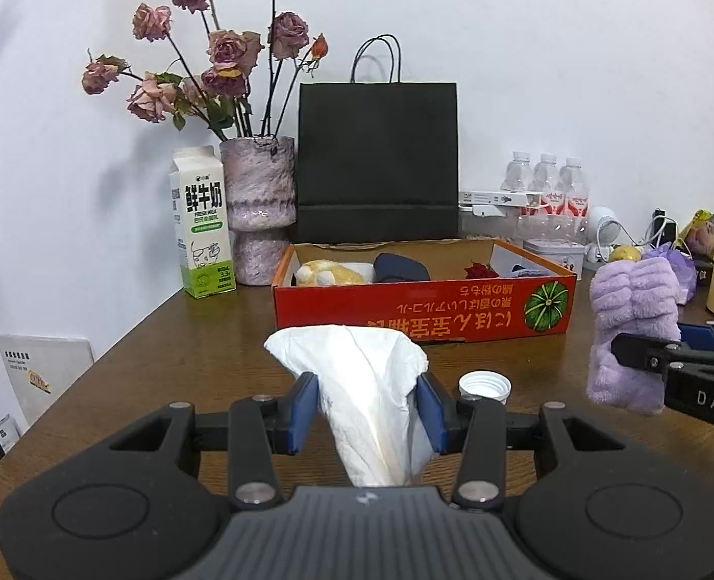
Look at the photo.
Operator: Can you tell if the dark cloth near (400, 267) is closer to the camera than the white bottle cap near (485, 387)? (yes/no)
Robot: no
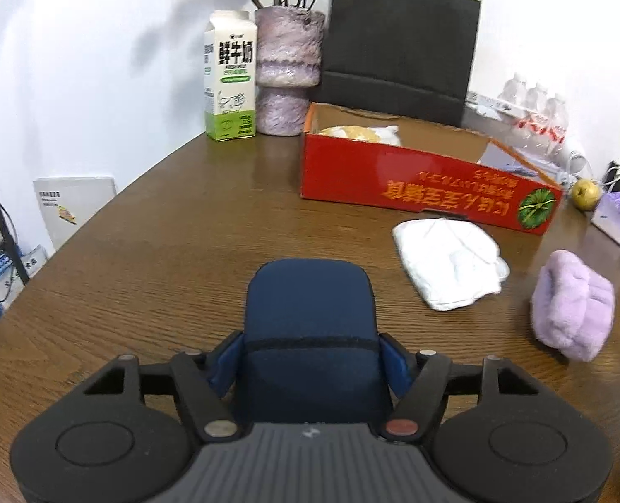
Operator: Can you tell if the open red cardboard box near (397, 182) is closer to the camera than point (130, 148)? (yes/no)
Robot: yes
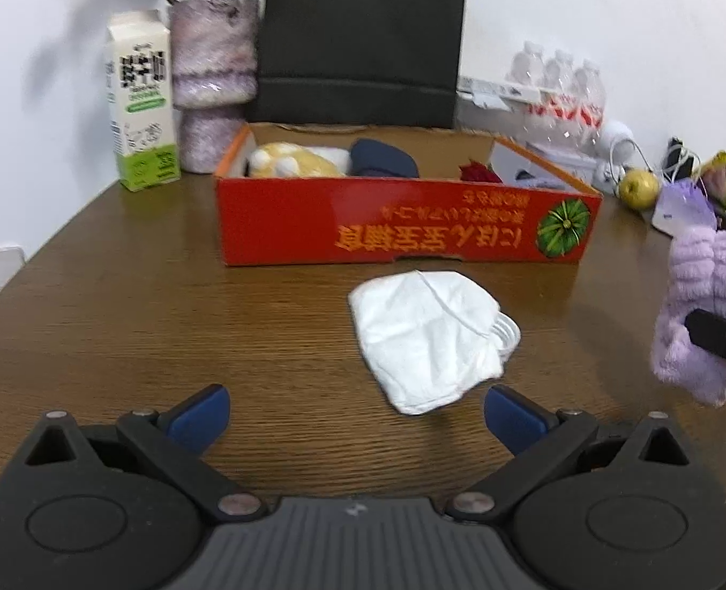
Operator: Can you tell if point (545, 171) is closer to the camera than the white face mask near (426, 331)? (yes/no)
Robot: no
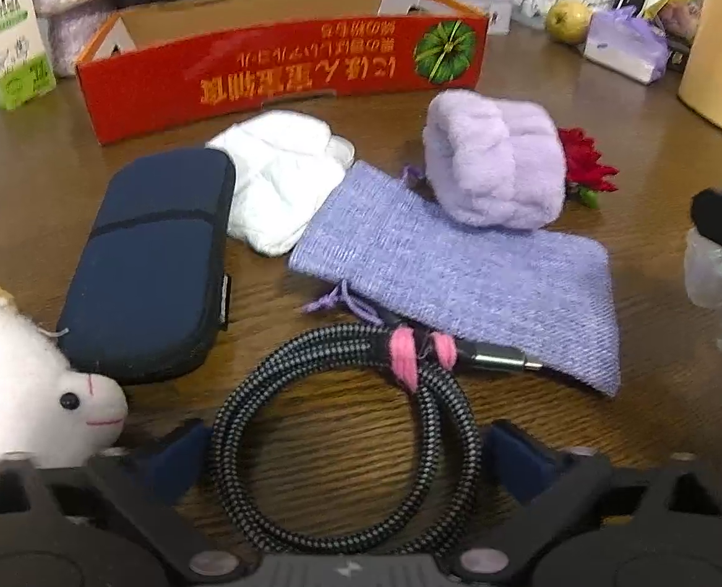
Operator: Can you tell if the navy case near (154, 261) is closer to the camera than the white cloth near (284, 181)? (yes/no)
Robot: yes
